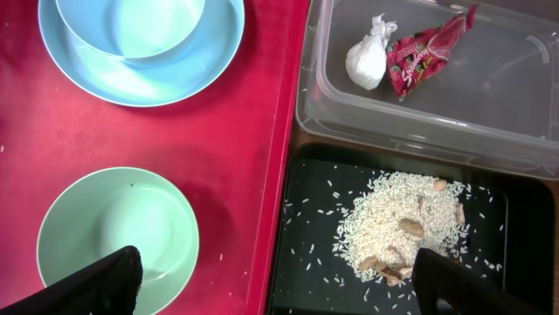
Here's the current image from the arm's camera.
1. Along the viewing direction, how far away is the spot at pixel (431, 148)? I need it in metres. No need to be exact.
Roughly 0.30 metres from the viewpoint.
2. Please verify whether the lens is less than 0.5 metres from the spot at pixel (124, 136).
yes
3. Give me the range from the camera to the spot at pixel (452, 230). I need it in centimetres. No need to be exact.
The depth is 30 centimetres.
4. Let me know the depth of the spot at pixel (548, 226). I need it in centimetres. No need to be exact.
28 centimetres.
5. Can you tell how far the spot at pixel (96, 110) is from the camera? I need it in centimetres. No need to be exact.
Looks like 27 centimetres.
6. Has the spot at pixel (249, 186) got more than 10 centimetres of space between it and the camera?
yes
